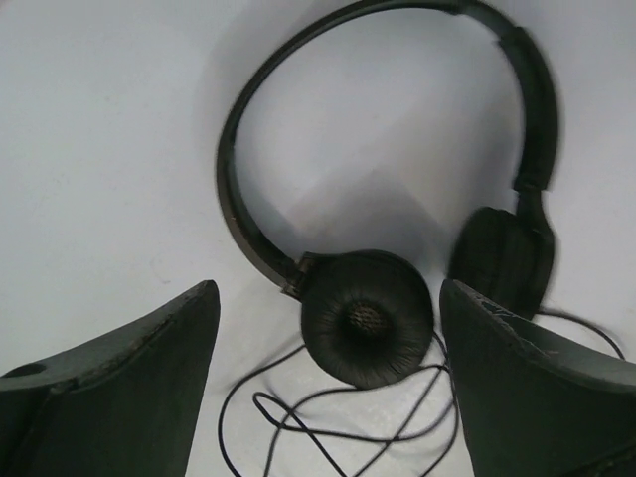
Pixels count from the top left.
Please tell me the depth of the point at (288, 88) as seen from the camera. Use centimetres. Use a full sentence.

Looking through the camera, the point at (288, 88) is about 20.2 centimetres away.

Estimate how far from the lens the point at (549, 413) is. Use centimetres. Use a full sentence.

The camera is separated from the point at (549, 413) by 7.2 centimetres.

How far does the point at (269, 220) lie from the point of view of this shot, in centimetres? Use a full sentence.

The estimated depth of the point at (269, 220) from the camera is 22.4 centimetres.

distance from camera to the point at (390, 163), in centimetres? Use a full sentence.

The estimated depth of the point at (390, 163) from the camera is 21.6 centimetres.

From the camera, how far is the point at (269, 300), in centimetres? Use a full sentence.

The camera is separated from the point at (269, 300) by 24.1 centimetres.

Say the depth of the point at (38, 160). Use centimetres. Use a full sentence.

By my estimate, the point at (38, 160) is 21.0 centimetres from the camera.

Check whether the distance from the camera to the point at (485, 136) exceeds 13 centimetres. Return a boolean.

true

